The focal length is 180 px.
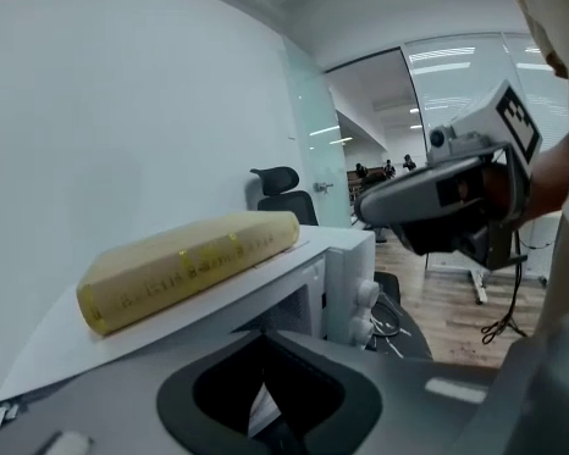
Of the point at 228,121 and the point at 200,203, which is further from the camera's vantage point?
the point at 228,121

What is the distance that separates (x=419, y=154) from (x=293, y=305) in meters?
5.335

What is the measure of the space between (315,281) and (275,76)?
1.539 metres

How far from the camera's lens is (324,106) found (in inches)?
68.45

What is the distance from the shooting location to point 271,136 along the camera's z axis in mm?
1129

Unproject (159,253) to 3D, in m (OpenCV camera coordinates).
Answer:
(-0.108, 0.021, 0.137)

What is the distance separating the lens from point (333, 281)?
0.742 ft

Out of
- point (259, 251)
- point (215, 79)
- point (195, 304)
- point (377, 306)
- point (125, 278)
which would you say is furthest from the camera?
point (215, 79)

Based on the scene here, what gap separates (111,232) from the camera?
455 millimetres

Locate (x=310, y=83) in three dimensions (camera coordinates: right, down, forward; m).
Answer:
(0.280, -1.414, 1.579)

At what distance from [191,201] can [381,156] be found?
5054mm

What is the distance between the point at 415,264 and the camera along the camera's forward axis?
189.4 centimetres

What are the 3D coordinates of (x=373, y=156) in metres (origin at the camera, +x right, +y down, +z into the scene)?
(2.252, -1.809, 4.391)

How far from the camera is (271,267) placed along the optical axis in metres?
0.182

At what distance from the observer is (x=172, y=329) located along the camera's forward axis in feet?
0.337

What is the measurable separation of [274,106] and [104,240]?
123.9 cm

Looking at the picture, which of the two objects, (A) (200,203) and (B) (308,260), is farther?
(A) (200,203)

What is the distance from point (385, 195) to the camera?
12.8 cm

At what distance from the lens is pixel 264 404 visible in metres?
0.198

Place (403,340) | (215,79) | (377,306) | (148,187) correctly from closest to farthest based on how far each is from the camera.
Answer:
(403,340)
(377,306)
(148,187)
(215,79)

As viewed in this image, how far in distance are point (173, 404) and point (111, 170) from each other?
0.723 m

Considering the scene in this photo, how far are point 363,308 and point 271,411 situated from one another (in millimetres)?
205

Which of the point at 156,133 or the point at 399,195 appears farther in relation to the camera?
the point at 156,133
